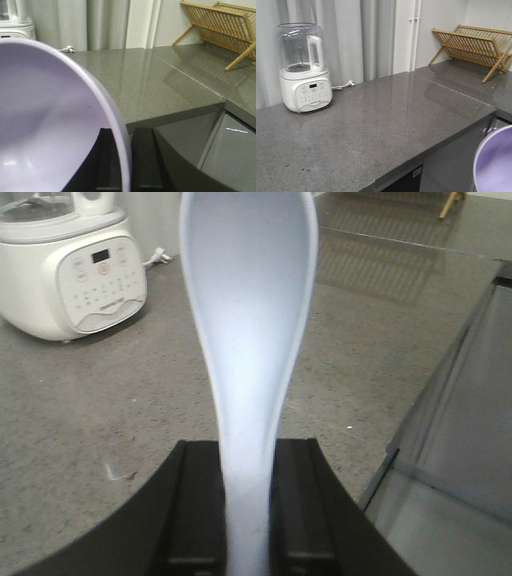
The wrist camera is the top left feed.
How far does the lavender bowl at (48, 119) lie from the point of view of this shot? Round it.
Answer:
15 cm
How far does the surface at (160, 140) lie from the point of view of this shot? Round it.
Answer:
10 cm
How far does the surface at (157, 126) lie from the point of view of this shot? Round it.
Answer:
63 cm
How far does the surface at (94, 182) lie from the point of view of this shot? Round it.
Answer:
7 cm
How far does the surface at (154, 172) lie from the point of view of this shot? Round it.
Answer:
8 cm
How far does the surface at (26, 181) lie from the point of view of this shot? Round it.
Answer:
15 cm
